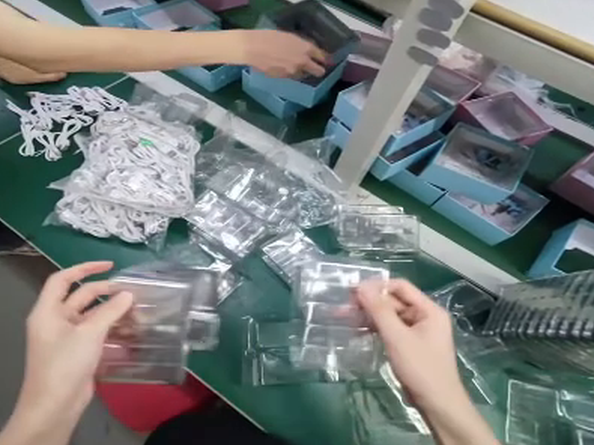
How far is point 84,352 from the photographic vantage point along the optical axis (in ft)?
1.116

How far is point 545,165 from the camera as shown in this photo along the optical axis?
36.25 inches

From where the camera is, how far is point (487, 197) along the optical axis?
29.83 inches

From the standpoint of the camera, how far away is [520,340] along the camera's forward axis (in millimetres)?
633

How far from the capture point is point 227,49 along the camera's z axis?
592 mm

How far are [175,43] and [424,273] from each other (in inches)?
22.42

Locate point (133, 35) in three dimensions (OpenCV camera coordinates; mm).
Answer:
(-199, -300, 536)

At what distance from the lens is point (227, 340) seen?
0.635 metres

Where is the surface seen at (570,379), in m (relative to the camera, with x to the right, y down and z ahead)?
(0.359, 0.271, 0.674)

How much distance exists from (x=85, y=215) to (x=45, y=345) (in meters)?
0.417

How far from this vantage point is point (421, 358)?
1.163ft

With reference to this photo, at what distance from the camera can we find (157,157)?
2.236 ft

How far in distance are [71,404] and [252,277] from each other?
0.416 metres

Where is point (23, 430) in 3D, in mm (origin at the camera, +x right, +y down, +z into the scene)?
(-177, 176, 315)

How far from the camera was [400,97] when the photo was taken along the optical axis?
50.4cm
